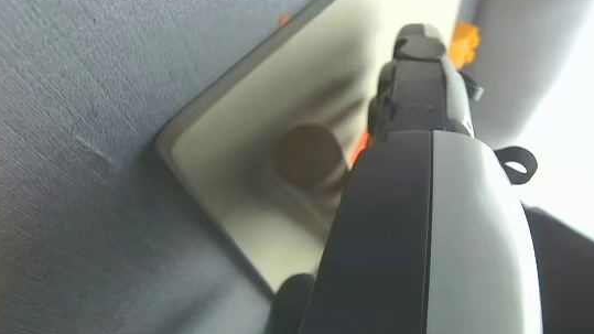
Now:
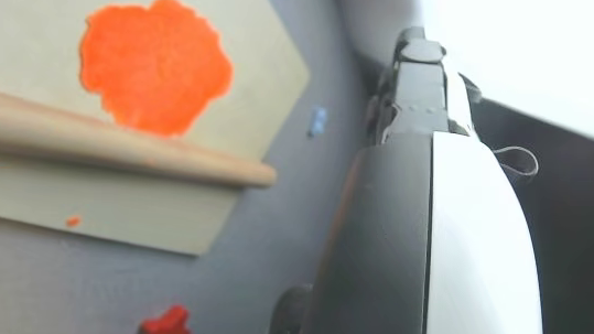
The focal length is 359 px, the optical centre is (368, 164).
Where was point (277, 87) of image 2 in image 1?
hidden
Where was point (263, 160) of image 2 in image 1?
hidden
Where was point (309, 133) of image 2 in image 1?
hidden
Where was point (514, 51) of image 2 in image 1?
out of view
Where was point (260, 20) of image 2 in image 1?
hidden
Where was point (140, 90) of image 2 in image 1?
hidden
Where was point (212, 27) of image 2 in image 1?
hidden
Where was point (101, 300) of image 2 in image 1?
out of view
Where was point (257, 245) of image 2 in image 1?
hidden
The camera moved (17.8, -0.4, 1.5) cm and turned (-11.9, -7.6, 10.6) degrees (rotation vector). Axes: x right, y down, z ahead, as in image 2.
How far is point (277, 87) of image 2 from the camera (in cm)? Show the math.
Same point in image 1: hidden, so can't triangulate
Depth ≈ 36.2 cm
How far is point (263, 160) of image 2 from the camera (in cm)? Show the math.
Same point in image 1: hidden, so can't triangulate
Depth ≈ 39.2 cm
